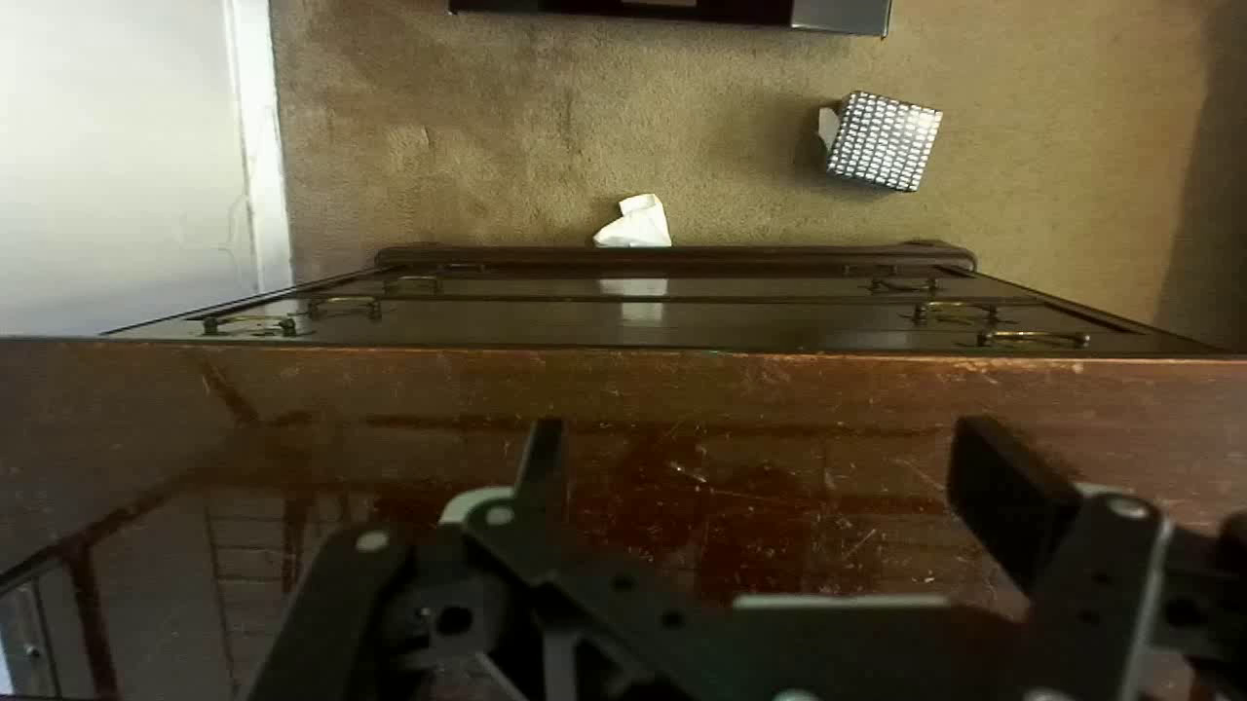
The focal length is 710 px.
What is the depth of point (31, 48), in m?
0.810
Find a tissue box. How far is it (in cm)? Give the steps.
Location: (884, 142)
Edges: (818, 127), (930, 154)
Span in the image = √((930 − 818)² + (154 − 127)²) = 115 px
Actual span ≈ 17.2 cm
Distance from the camera = focal length × actual span / span in the image = 710 × 17.2 / 115 = 106.2 cm
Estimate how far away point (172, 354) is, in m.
0.469
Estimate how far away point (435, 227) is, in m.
1.272
